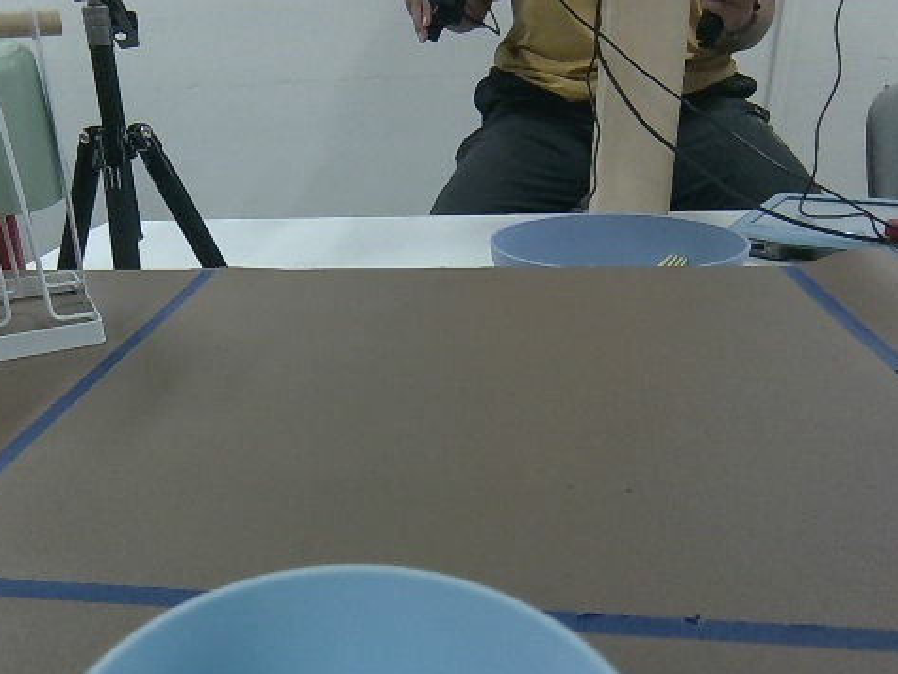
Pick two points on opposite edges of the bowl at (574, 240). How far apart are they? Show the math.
Real span ≈ 19.8 cm
Edges: (491, 240), (748, 240)
Apparent span = 748 − 491 = 257 px
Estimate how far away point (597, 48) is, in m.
1.095
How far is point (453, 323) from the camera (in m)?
0.516
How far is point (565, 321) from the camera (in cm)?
50.9
